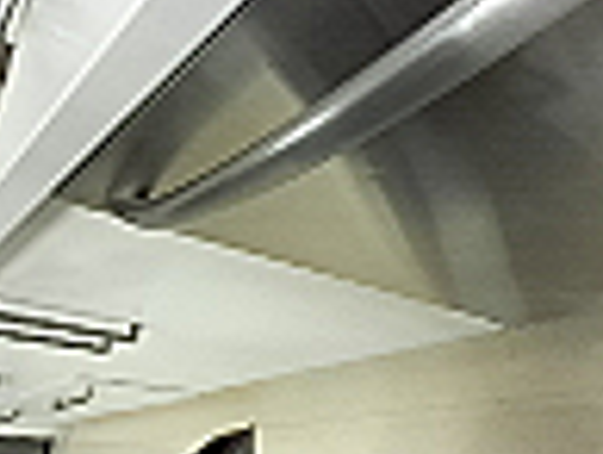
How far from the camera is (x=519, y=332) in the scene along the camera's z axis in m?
0.983

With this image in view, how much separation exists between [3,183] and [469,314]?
63.3 cm

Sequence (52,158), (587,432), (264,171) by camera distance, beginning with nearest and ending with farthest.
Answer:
(264,171), (52,158), (587,432)

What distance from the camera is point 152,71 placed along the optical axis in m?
0.326

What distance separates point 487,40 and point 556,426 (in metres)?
0.849

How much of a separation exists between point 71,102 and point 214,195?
0.105 metres

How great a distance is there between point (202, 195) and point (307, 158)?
9.3 cm

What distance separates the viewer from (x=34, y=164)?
1.391ft

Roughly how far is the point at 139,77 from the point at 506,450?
88.7 cm

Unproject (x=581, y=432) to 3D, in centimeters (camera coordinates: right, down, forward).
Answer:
(43.6, 32.1, 85.6)

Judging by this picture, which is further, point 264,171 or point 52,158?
point 52,158

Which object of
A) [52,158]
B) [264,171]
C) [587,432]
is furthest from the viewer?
[587,432]

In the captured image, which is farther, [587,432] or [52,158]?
[587,432]

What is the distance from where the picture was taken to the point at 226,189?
34.0 cm

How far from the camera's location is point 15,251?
0.677 m

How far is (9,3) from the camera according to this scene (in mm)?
968

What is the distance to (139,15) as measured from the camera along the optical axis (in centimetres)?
28.8

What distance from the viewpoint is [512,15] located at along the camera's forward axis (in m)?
0.205

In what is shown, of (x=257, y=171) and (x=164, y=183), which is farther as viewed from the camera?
(x=164, y=183)

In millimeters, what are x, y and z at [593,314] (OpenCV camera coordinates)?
(475, 142, 886)

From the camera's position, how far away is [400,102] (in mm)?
247

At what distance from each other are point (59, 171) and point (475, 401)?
2.775 ft

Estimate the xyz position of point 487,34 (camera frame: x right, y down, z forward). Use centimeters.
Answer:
(7.3, -7.5, 21.2)
